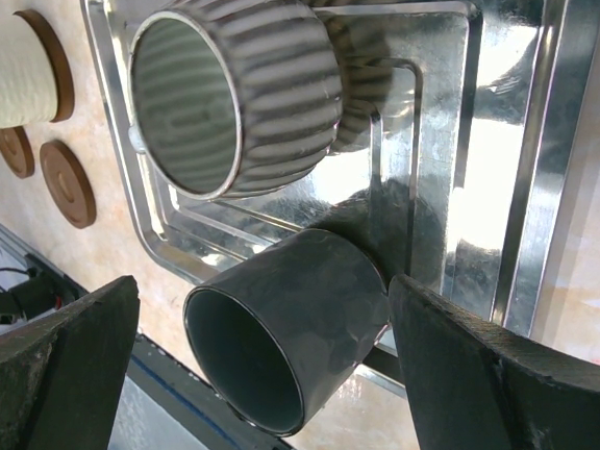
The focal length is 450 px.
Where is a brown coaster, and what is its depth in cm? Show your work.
Location: (68, 183)
Opposite edges: (48, 143), (89, 225)
Apparent size = sqrt((89 - 48)^2 + (225 - 143)^2) = 92 px
Actual size: about 10.5 cm
Depth = focal length * actual size / apparent size = 450 * 10.5 / 92 = 51.4 cm
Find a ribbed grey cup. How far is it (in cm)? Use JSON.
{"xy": [236, 84], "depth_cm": 17.2}
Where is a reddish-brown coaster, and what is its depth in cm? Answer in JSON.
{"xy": [30, 16], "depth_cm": 42.4}
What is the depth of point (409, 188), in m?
0.227
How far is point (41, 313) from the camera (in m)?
0.726
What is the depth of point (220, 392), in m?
0.267
